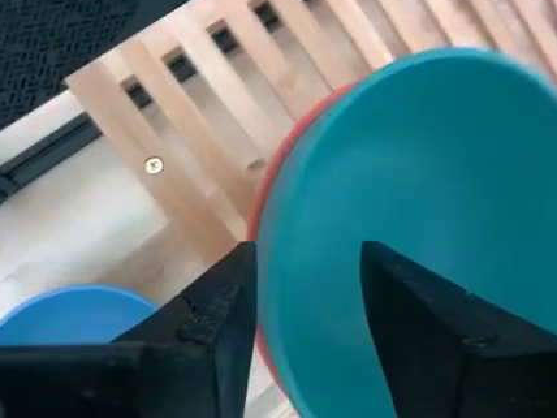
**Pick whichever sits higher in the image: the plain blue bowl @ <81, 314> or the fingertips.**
The fingertips.

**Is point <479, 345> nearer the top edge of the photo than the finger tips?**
Nope.

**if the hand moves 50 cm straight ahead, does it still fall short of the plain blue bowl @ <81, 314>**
Nope.

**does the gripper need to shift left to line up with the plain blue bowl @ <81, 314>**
Yep.

